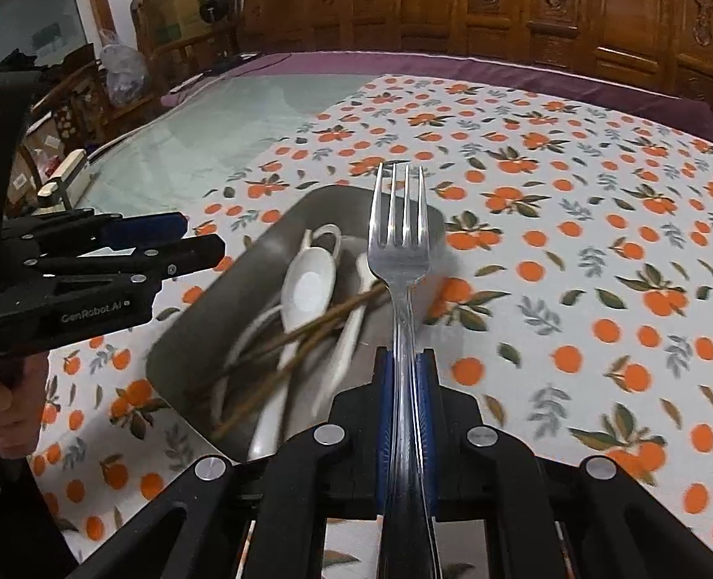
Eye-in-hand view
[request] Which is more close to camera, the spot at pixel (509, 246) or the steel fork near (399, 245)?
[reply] the steel fork near (399, 245)
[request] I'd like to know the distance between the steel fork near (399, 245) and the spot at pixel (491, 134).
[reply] 35.5 centimeters
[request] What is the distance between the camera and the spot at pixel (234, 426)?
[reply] 22.9 centimeters
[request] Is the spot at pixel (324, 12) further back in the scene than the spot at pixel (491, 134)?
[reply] yep
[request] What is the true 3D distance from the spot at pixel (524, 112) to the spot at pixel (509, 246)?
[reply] 30.0 centimeters
